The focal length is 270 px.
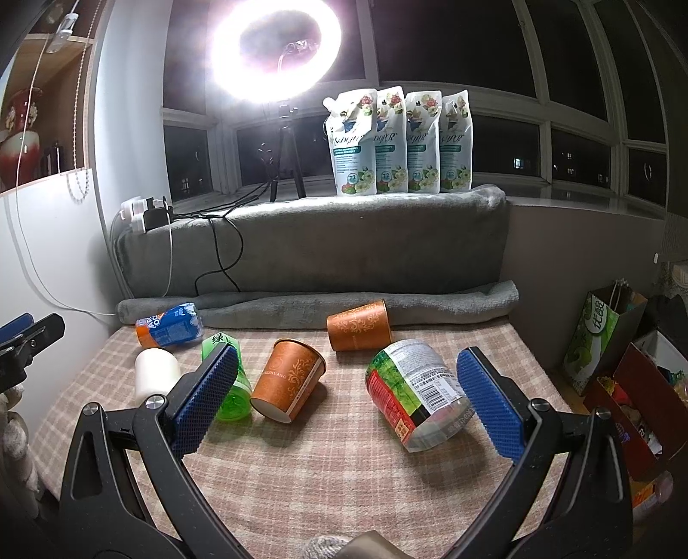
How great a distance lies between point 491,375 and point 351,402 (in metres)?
0.24

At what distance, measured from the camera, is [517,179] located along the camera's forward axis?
1.03 m

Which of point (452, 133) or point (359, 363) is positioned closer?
point (359, 363)

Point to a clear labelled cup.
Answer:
(414, 398)

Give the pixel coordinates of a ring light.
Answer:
(277, 47)

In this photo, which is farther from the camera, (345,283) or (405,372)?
(345,283)

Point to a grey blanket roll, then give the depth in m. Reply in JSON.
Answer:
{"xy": [327, 303], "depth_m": 0.418}

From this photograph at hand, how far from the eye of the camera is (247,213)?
416mm

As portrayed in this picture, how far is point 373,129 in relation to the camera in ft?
1.45

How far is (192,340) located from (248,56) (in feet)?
1.86

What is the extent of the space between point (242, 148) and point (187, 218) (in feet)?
2.64

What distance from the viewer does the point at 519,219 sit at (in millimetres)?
383

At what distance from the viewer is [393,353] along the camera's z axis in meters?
0.24

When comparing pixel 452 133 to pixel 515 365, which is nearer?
pixel 515 365

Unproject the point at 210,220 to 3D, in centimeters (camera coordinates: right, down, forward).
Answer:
(-24.2, -9.0, 42.0)

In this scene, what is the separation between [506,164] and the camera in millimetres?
1023

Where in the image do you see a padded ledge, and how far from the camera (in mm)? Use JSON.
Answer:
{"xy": [327, 240], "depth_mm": 417}

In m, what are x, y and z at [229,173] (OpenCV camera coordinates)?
(-0.536, -0.449, 1.073)

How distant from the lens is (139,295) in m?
0.49

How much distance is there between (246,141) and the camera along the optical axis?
1.07 m

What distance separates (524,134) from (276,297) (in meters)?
1.32

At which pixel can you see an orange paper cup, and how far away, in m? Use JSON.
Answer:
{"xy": [288, 379], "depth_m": 0.258}
